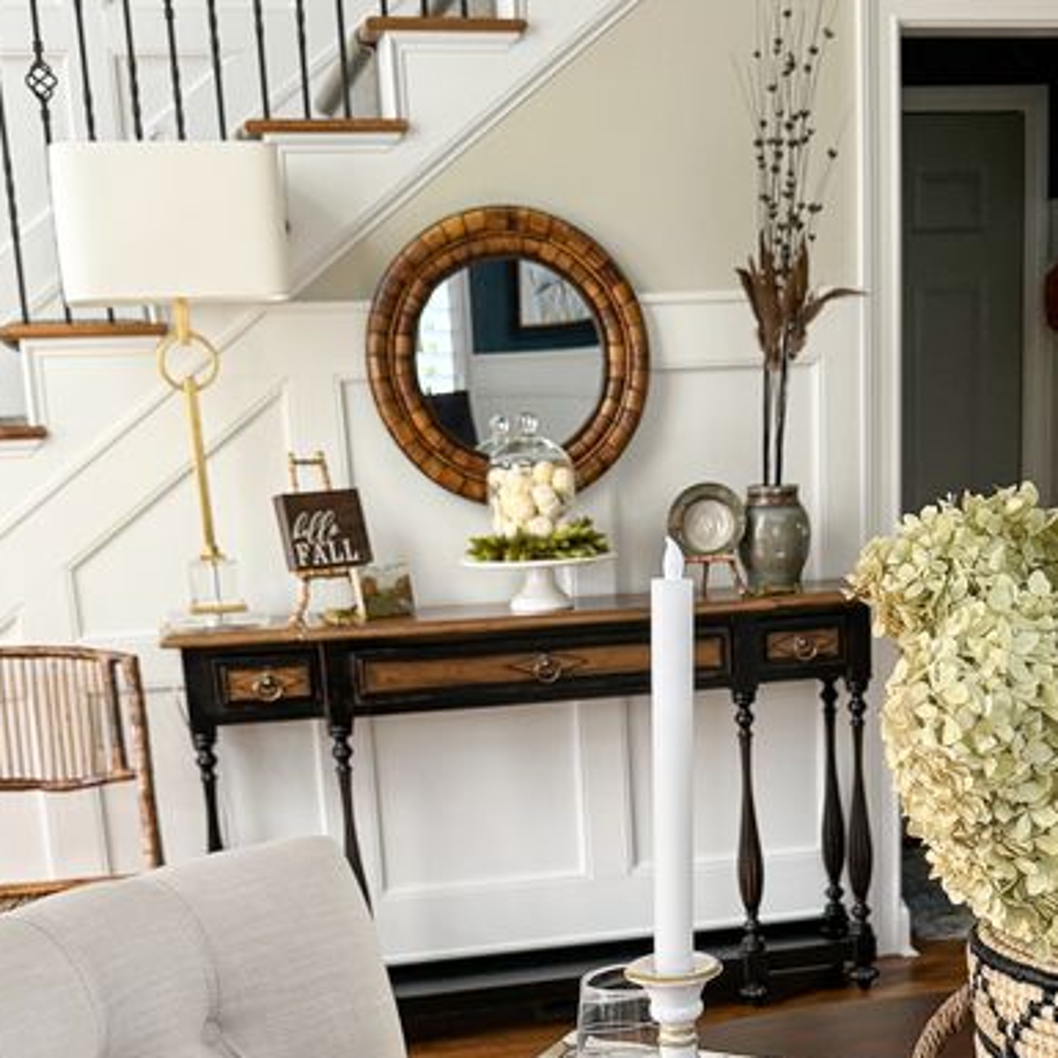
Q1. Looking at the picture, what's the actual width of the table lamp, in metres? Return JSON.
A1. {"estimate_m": 0.33}

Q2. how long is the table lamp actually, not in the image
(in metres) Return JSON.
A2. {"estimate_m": 0.70}

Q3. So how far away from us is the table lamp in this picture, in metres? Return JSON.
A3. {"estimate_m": 3.55}

